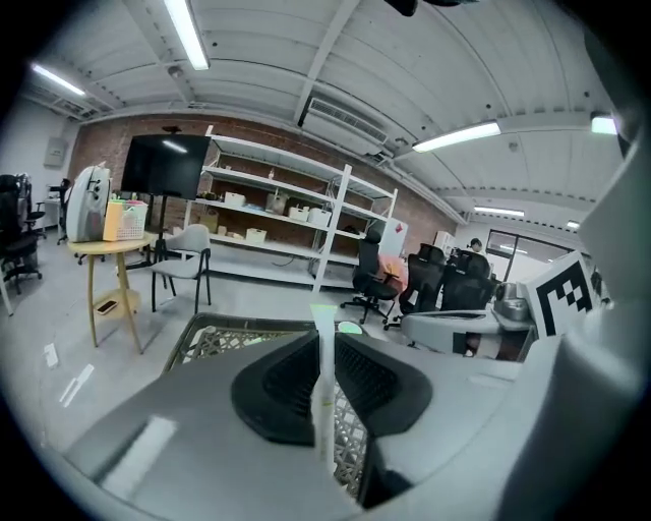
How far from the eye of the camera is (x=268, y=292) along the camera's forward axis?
200.8 cm

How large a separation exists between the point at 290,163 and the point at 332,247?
1.683m

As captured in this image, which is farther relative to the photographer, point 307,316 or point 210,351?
point 307,316

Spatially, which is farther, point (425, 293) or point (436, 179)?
point (436, 179)

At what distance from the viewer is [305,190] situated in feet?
6.509

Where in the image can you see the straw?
[327,367]

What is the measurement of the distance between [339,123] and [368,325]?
293.4 centimetres

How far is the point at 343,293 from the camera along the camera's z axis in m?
2.691

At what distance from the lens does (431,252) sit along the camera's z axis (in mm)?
1379

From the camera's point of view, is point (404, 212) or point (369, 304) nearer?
point (369, 304)

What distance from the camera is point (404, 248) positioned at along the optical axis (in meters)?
3.719

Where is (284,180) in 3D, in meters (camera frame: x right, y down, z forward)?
(-0.682, -1.305, 2.419)

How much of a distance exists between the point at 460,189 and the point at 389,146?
217.2 cm

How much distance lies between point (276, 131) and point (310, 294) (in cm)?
280.8

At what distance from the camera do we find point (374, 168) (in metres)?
2.908

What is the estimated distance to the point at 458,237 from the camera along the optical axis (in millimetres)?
4297

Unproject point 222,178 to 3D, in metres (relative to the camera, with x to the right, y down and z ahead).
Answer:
(-1.615, -1.246, 2.018)

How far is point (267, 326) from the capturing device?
0.480m
